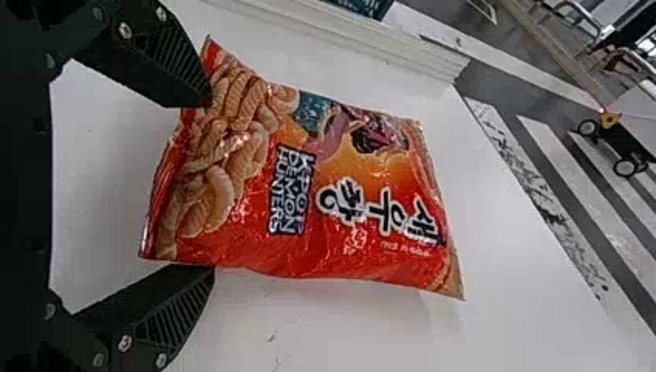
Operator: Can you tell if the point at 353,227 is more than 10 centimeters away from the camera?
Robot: yes
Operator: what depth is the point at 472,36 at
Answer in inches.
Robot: roughly 157 inches
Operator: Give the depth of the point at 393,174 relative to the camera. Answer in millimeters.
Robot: roughly 237 millimeters
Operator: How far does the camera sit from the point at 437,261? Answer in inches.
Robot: roughly 9 inches
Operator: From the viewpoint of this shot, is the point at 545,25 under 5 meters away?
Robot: no
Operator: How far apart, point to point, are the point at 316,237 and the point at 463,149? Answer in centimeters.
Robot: roughly 31 centimeters
